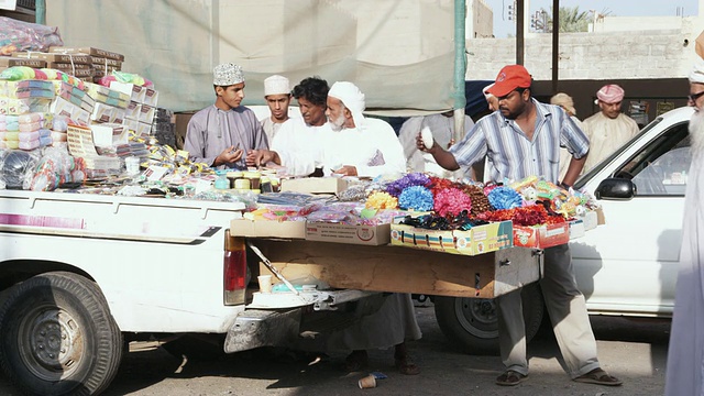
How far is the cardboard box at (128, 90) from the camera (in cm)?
832.0
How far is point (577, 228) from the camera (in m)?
6.05
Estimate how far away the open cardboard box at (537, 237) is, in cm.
531.6
